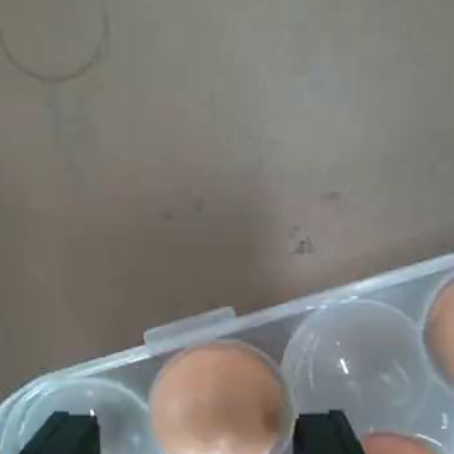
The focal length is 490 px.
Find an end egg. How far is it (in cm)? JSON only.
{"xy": [218, 408], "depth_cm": 14.6}
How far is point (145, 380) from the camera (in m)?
0.167
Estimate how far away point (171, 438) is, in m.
0.147
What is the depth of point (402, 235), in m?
0.187
